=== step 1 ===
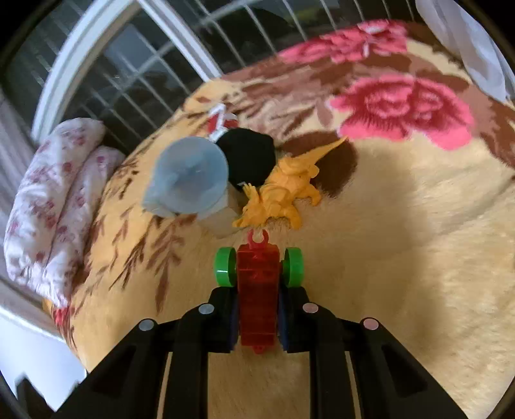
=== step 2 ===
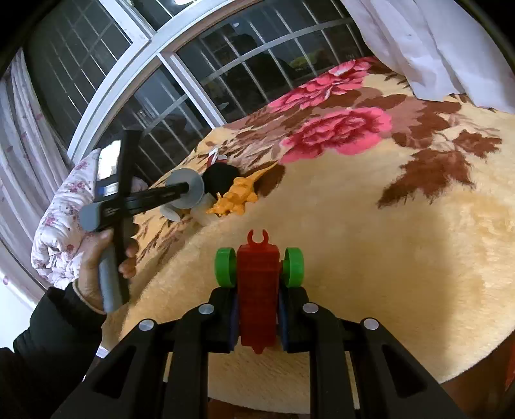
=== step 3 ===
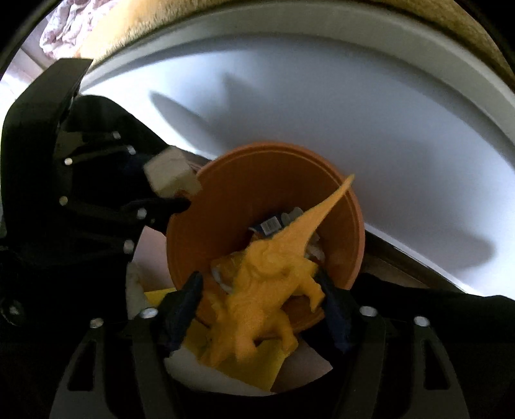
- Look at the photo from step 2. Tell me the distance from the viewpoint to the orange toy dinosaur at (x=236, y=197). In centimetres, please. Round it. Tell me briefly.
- It's about 28 cm away.
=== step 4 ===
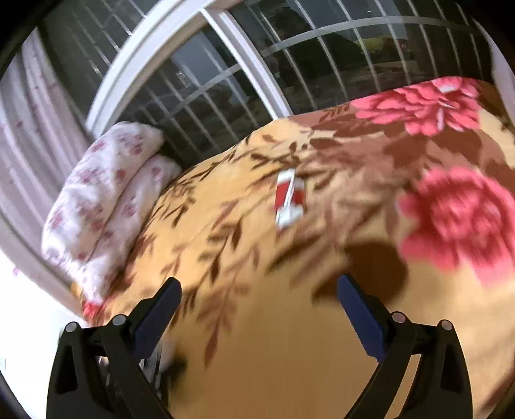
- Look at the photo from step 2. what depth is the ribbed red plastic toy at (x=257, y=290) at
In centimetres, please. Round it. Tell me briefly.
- 9 cm.
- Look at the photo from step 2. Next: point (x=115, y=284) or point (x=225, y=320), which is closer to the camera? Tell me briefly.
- Point (x=225, y=320) is the nearer one.
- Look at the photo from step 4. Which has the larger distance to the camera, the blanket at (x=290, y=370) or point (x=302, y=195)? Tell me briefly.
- Point (x=302, y=195) is further away.
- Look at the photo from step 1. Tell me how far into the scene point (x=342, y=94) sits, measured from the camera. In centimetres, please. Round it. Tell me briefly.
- It's 21 cm away.
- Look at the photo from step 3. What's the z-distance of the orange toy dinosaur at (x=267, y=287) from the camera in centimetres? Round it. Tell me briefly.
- About 10 cm from the camera.
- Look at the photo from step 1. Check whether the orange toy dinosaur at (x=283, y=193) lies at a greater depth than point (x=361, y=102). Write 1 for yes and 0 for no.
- 0
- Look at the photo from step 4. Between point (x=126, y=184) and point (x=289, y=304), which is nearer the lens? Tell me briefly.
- Point (x=289, y=304), it seems.
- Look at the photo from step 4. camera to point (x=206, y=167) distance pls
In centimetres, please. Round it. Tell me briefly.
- Roughly 58 cm.
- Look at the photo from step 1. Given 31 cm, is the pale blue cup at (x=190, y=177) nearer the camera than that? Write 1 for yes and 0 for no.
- 1
